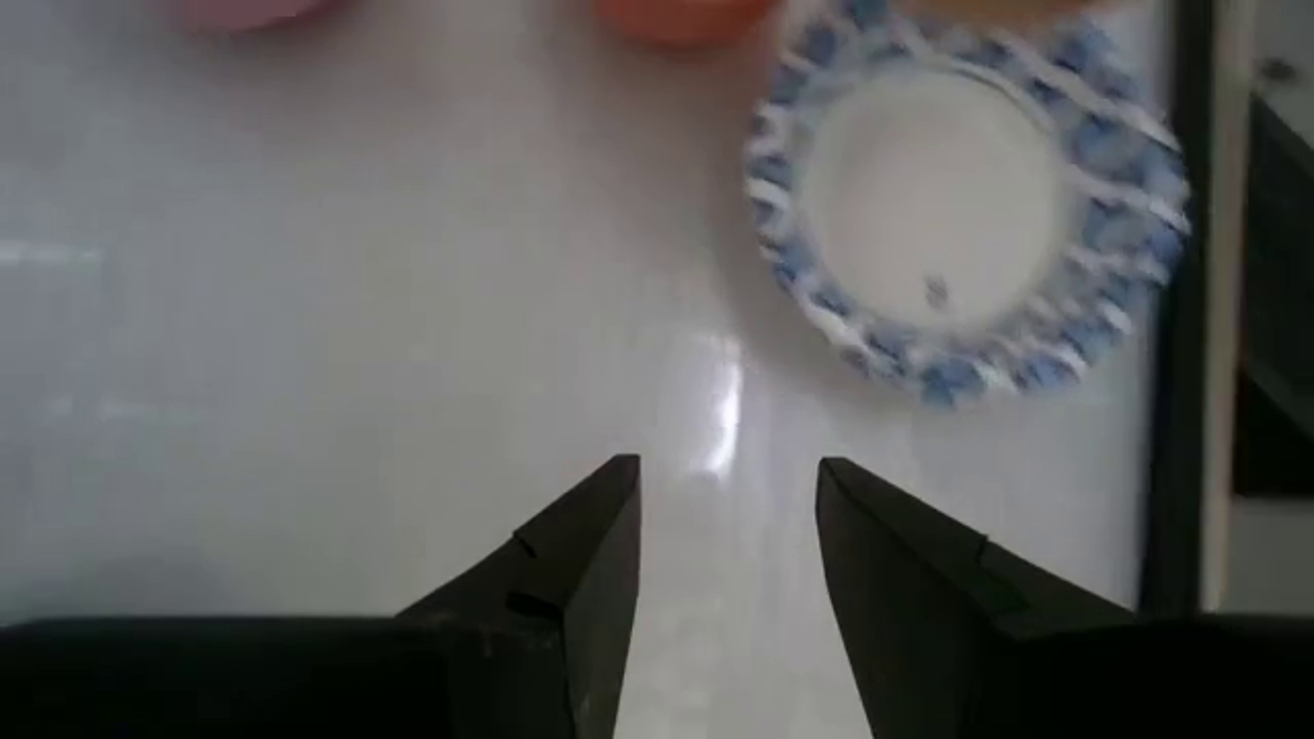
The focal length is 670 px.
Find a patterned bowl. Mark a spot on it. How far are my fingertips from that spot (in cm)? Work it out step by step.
Where the fingertips would meet: pixel (725, 485), depth ≈ 10.9 cm
Patterned bowl: pixel (965, 206), depth ≈ 33.2 cm
Forward = object depth - fingertip depth = 33.2 - 10.9 = 22.3 cm
Right of the fingertips ≈ 14.3 cm
Down from the fingertips ≈ -10.2 cm
Distance = sqrt(forward^2 + right^2 + down^2) = sqrt(22.3^2 + 14.3^2 + (-10.2)^2) = 28.4 cm
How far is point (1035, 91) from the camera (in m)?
0.32
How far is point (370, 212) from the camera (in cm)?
32.2
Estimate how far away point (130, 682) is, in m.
0.04
